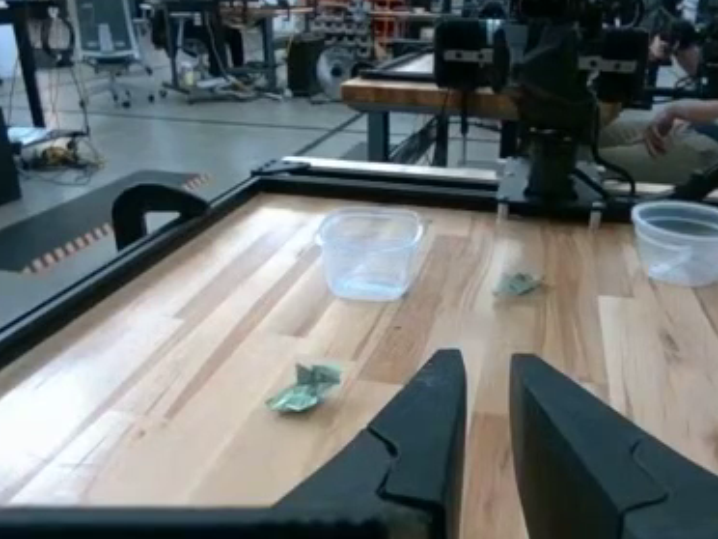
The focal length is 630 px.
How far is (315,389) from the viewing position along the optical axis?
0.425 m

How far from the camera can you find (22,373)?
17.94 inches

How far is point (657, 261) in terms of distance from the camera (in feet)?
1.837

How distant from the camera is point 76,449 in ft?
1.242

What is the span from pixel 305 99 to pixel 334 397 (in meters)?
5.412

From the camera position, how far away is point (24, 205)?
354.9 centimetres

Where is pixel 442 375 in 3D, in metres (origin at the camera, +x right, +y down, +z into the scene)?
(0.013, 0.016, 0.094)

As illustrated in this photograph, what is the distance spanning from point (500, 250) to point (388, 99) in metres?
1.185

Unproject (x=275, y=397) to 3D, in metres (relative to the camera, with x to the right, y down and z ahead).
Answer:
(-0.053, 0.083, 0.418)

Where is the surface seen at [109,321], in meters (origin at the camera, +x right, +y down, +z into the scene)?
(-0.196, 0.042, 0.523)

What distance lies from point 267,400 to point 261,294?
162mm

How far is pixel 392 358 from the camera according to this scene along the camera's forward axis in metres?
0.456

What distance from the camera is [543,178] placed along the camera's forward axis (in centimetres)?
71.6

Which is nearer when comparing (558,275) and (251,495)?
(251,495)

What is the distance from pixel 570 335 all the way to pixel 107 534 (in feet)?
1.573

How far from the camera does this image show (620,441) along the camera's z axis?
0.069 m

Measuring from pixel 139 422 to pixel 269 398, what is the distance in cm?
7.8

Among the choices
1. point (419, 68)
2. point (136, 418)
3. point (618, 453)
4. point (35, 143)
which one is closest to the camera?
point (618, 453)

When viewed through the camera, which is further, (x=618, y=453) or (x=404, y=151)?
(x=404, y=151)

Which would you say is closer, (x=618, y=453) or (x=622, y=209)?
(x=618, y=453)

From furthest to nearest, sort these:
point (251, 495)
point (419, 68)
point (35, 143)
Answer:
point (35, 143) → point (419, 68) → point (251, 495)

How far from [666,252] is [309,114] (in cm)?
485.0

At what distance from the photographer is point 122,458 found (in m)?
0.369
